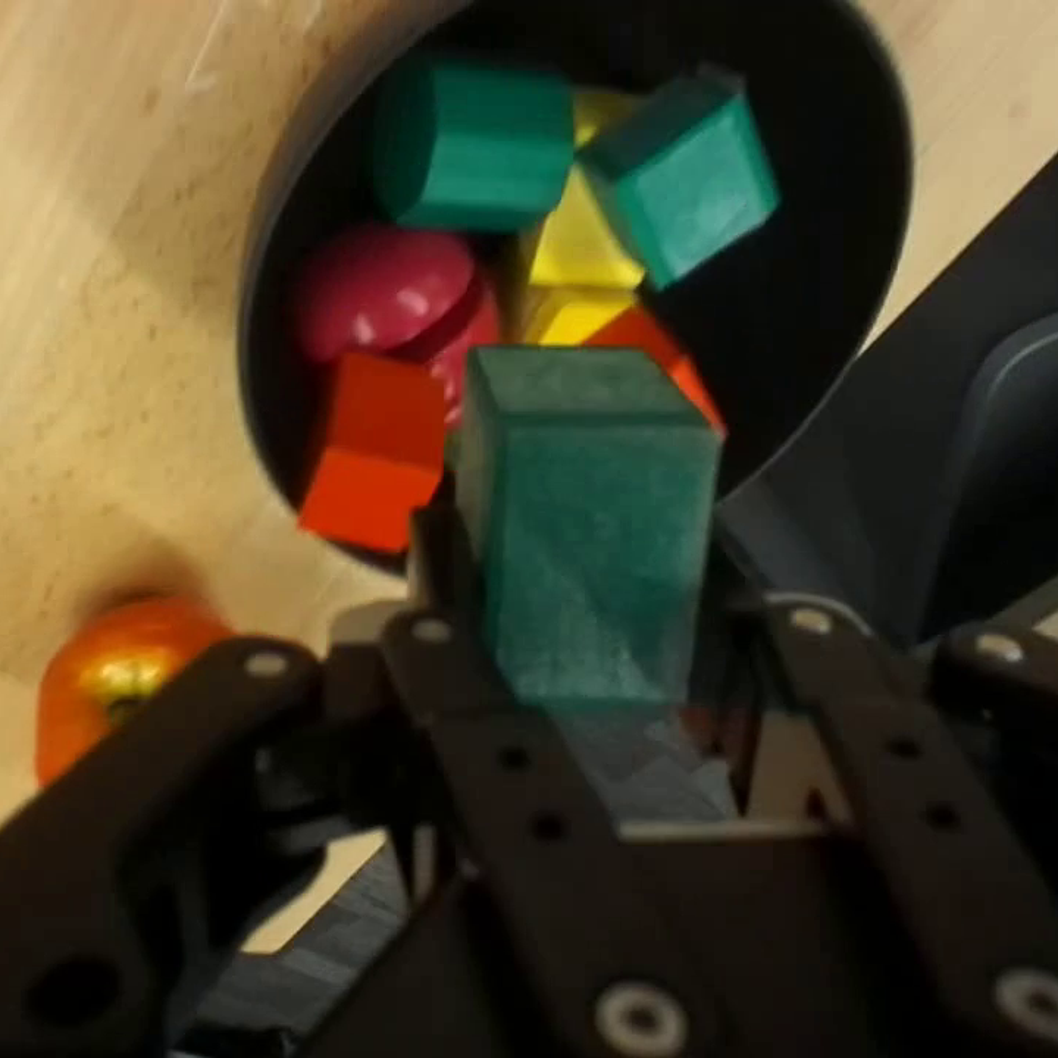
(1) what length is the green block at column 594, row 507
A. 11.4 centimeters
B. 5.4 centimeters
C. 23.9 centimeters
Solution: B
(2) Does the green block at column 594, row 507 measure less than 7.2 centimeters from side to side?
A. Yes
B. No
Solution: A
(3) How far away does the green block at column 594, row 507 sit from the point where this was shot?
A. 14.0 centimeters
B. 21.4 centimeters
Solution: A
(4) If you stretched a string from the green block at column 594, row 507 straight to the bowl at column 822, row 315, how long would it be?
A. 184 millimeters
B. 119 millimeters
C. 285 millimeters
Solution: A
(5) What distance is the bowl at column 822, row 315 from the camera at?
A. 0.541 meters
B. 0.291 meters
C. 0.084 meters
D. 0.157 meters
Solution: B
